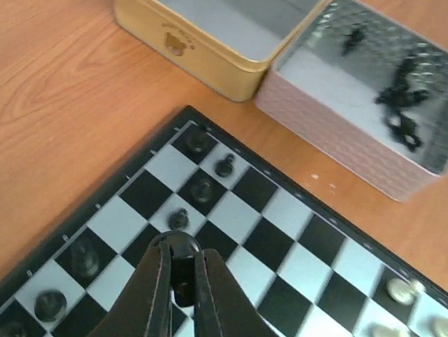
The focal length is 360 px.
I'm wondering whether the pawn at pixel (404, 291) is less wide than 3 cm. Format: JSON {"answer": true}
